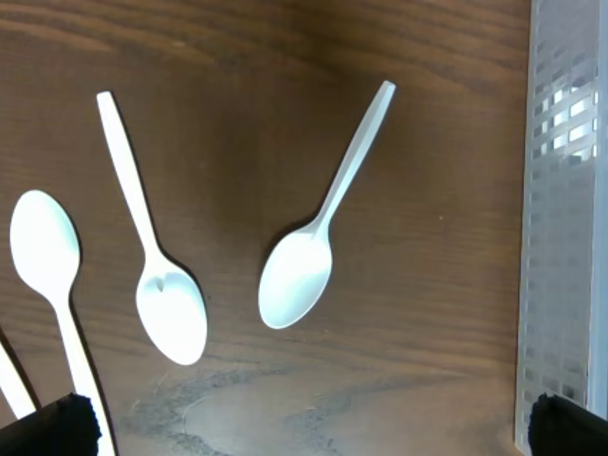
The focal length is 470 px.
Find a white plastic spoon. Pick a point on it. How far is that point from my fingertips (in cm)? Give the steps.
Where the fingertips would meet: at (304, 421), depth ~ 9.5 cm
White plastic spoon: at (170, 301), depth ~ 27.6 cm
Forward = object depth - fingertip depth = 27.6 - 9.5 = 18.1 cm
Right of the fingertips ~ -8.2 cm
Down from the fingertips ~ -0.7 cm
Total distance = sqrt(forward**2 + right**2 + down**2) = sqrt(18.1**2 + (-8.2)**2 + (-0.7)**2) = 19.9 cm
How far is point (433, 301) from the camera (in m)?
0.29
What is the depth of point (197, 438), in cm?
27.7
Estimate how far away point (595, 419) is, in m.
0.08
